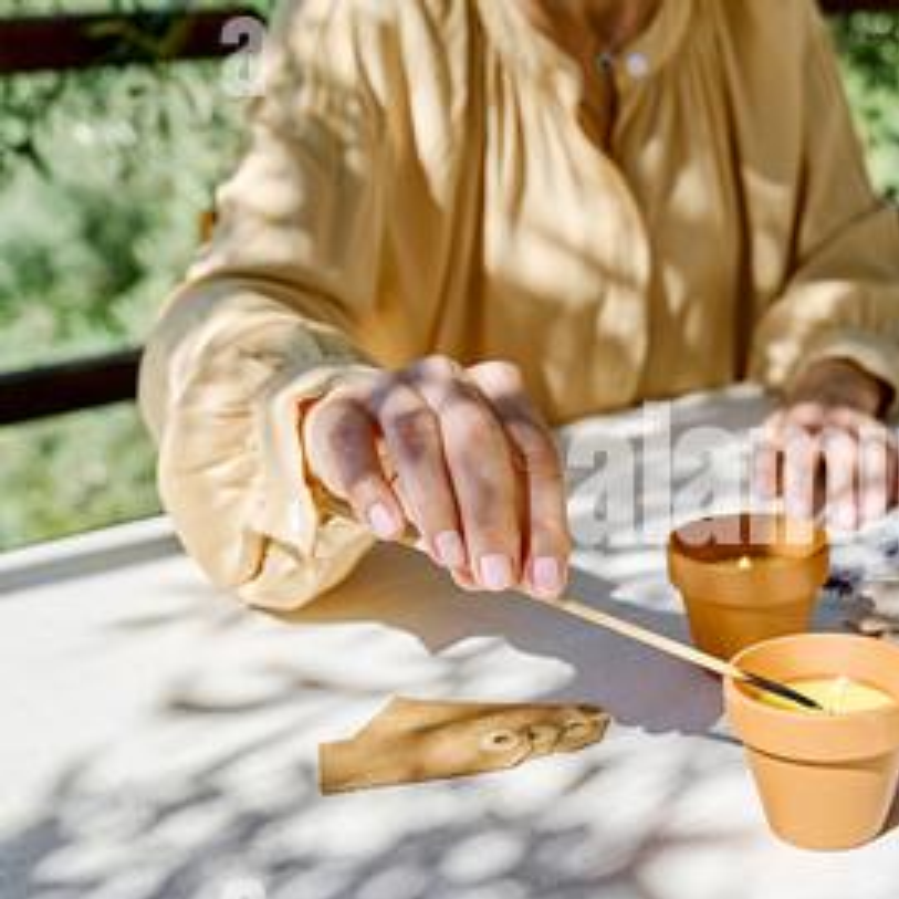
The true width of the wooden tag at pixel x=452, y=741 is 3 cm.
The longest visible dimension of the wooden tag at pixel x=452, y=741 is 11 cm.
